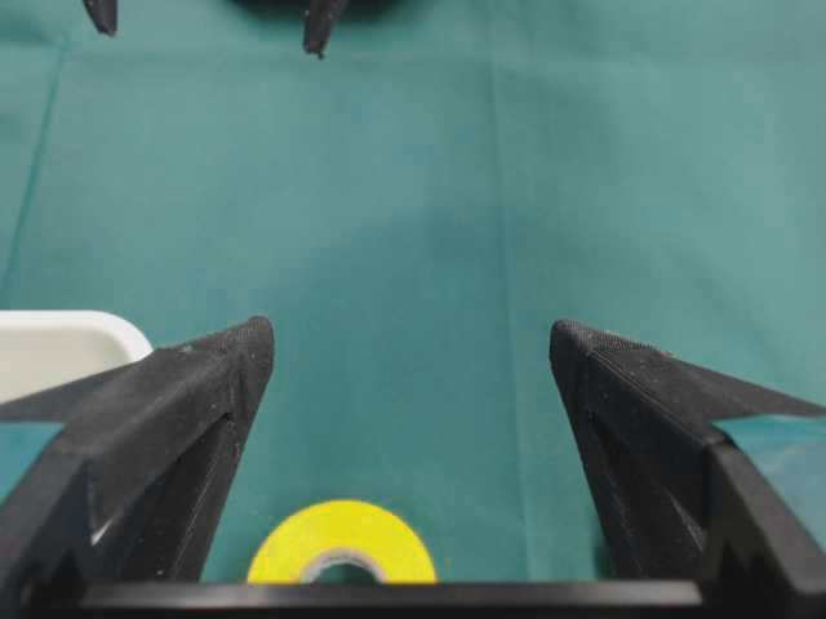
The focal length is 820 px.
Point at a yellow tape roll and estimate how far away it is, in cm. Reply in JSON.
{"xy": [342, 542], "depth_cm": 33.2}
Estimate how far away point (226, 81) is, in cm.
46.5
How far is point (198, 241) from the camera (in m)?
0.417
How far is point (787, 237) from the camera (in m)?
0.433
